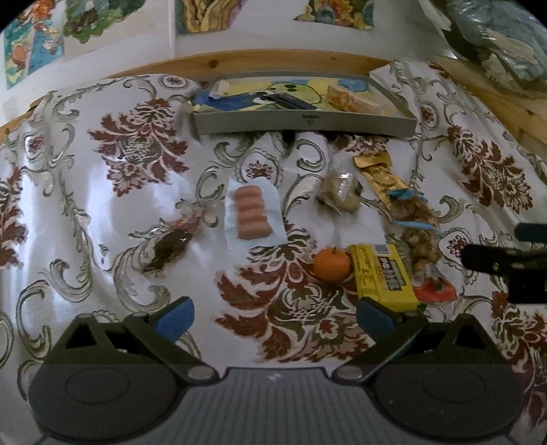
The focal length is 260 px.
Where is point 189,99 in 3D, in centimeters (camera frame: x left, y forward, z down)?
(15.7, 39.3, -25.1)

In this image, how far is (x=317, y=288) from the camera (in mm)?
238

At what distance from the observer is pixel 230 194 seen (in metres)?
0.284

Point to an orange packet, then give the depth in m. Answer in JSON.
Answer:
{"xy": [434, 291], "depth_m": 0.202}

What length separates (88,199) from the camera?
8.93 inches

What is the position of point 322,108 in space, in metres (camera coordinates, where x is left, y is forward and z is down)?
(-0.084, 0.410, -0.233)

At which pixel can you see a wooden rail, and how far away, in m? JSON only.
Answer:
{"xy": [273, 62], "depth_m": 0.476}

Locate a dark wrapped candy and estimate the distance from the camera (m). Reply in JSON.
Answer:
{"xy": [169, 244], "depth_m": 0.242}

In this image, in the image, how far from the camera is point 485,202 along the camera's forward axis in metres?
0.283

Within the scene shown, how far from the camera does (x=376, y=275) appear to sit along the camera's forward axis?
0.215 metres

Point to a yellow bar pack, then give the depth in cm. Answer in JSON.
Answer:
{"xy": [383, 277], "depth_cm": 21.2}

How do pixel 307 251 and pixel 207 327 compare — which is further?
pixel 307 251

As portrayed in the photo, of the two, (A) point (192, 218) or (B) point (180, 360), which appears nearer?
(B) point (180, 360)

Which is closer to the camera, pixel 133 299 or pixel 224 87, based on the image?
pixel 133 299

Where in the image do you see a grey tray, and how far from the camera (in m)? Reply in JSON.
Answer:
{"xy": [304, 122], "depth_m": 0.338}

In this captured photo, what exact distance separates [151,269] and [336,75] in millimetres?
552

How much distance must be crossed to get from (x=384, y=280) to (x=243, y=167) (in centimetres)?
22.3

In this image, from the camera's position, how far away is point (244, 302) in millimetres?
216

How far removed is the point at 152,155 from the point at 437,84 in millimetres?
543

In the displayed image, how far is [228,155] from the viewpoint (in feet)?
1.145

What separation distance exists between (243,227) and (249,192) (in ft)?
0.140

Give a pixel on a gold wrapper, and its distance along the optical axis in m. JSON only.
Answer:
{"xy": [379, 174], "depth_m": 0.334}

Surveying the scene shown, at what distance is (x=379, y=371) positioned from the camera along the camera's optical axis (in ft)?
0.192
